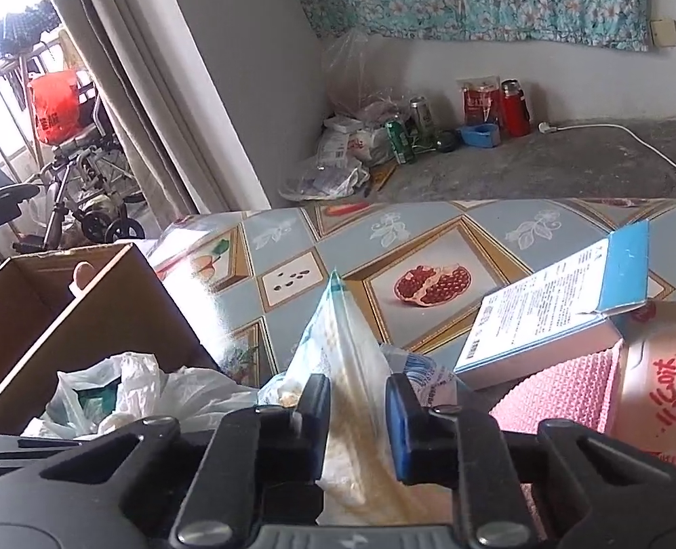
In this photo, of the surface at <201, 167> and the surface at <108, 35>, the more distant one is the surface at <201, 167>.
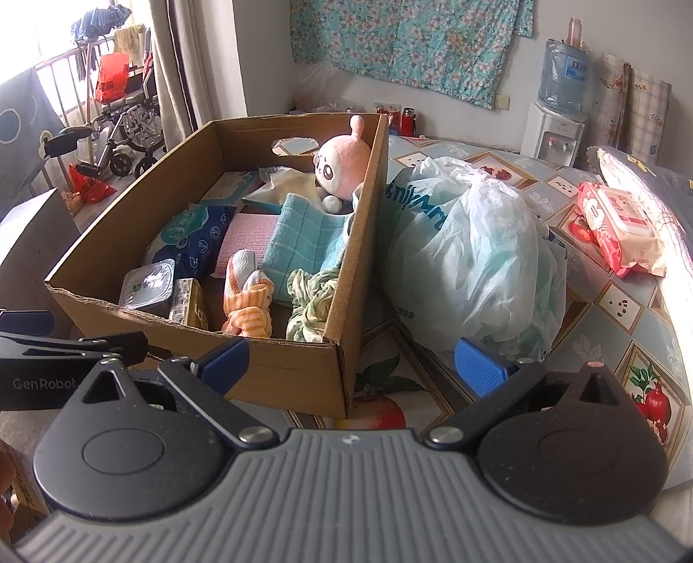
In this photo, of the surface at <312, 328> and the surface at <306, 160>, the more distant one is the surface at <306, 160>.
